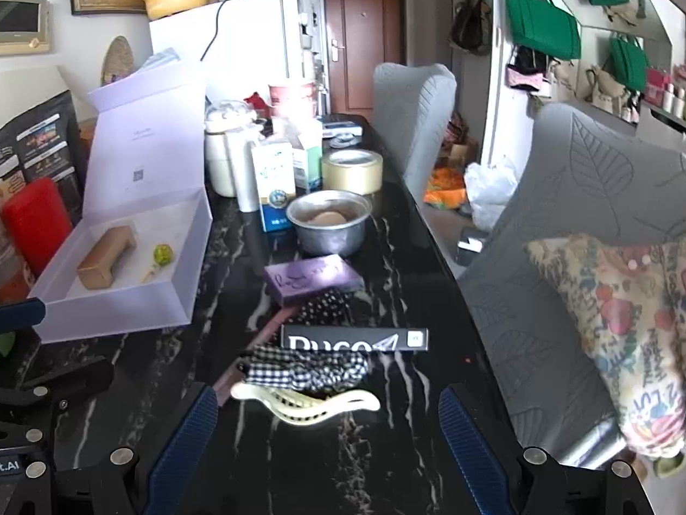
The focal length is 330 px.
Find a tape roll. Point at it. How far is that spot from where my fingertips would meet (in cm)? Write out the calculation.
Where the fingertips would meet: at (331, 386), depth ≈ 12.9 cm
Tape roll: at (349, 169), depth ≈ 49.9 cm
Ahead = object depth - fingertip depth = 49.9 - 12.9 = 37.0 cm
Right of the fingertips ≈ 3.1 cm
Down from the fingertips ≈ -23.2 cm
Distance = √(ahead² + right² + down²) = √(37.0² + 3.1² + (-23.2)²) = 43.8 cm
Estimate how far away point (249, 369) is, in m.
0.23
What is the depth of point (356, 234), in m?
0.37
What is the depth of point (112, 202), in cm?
43.6
